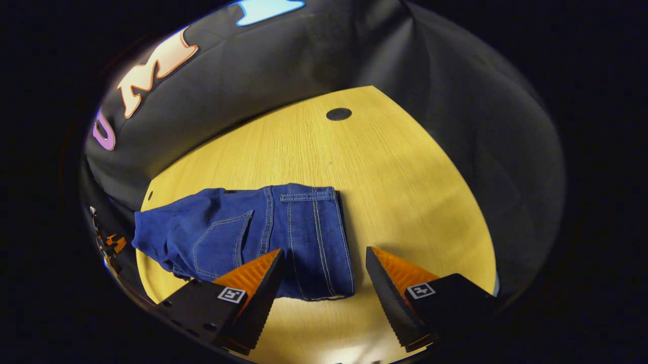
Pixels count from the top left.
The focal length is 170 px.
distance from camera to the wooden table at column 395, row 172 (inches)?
8 inches
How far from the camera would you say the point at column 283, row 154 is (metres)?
0.26 metres
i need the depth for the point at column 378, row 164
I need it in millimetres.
208 millimetres
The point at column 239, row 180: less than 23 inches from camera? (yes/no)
Yes
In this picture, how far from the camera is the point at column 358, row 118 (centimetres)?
27 centimetres
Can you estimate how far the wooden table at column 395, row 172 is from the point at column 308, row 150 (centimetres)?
14 centimetres
